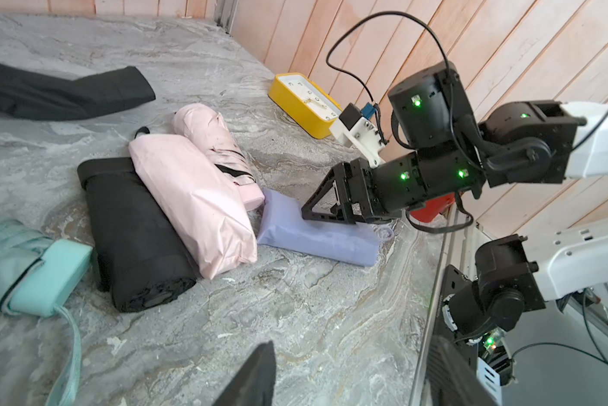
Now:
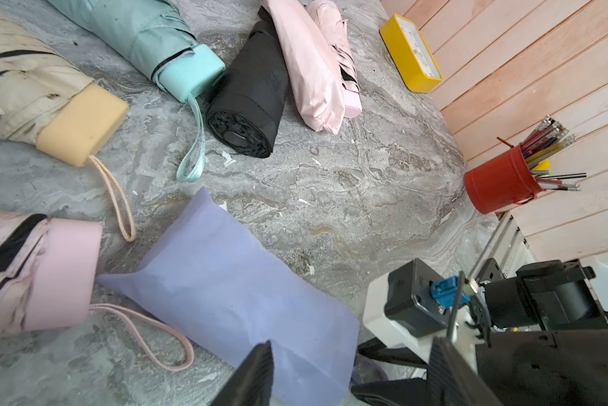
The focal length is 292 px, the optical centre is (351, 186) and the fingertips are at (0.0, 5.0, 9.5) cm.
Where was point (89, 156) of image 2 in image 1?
out of view
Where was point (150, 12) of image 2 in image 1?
out of view
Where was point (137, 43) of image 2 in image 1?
out of view
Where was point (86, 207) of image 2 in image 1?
out of view
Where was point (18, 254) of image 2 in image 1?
out of view
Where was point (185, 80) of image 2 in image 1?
[43, 295]
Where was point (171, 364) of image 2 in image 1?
out of view
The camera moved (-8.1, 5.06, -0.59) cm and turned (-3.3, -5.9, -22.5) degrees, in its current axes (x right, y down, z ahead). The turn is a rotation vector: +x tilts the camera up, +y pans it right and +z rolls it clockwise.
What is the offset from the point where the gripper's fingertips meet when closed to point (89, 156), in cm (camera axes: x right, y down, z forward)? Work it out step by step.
In image 1: out of view, so can't triangulate
Estimated depth ≈ 18.1 cm
Right of the camera ≈ -16.3 cm
Down from the camera ≈ -1.7 cm
Offset = (right, down, depth) - fingertips = (-16.3, -1.7, 18.1) - (0.0, 5.0, 9.5) = (-16.3, -6.7, 8.6) cm
Is that point where the fingertips would close? no
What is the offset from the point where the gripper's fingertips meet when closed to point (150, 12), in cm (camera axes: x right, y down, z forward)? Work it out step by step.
In image 1: out of view, so can't triangulate
Estimated depth ≈ 22.3 cm
Right of the camera ≈ -15.4 cm
Down from the camera ≈ -12.4 cm
Offset = (right, down, depth) - fingertips = (-15.4, -12.4, 22.3) - (0.0, 5.0, 9.5) = (-15.4, -17.4, 12.8) cm
Is that point where the fingertips would close? no
